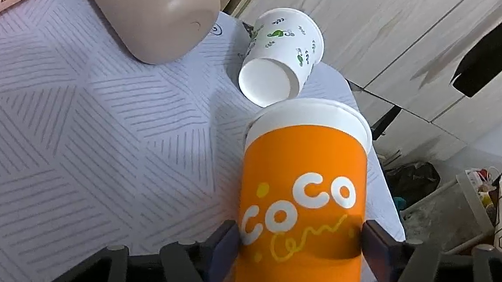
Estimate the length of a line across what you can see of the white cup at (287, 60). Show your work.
True size: about 5.5 cm
Opposite edges: (248, 48), (311, 68)
Size in the image = sqrt((311 - 248)^2 + (68 - 48)^2) = 66 px
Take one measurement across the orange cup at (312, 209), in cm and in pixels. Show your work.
True size: about 5.9 cm
Opposite edges: (239, 204), (363, 214)
Size in the image = sqrt((363 - 239)^2 + (214 - 204)^2) = 124 px
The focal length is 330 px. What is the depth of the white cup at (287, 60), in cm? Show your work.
Distance from the camera = focal length * true size / size in the image = 330 * 5.5 / 66 = 27.5 cm
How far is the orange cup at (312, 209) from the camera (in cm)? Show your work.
Distance from the camera = focal length * true size / size in the image = 330 * 5.9 / 124 = 15.7 cm
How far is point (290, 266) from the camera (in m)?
0.13
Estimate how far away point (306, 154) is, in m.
0.15
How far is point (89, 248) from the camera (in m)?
0.13
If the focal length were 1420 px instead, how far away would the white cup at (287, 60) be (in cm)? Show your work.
Distance from the camera = focal length * true size / size in the image = 1420 * 5.5 / 66 = 118.3 cm
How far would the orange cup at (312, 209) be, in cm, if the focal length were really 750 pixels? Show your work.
Distance from the camera = focal length * true size / size in the image = 750 * 5.9 / 124 = 35.7 cm
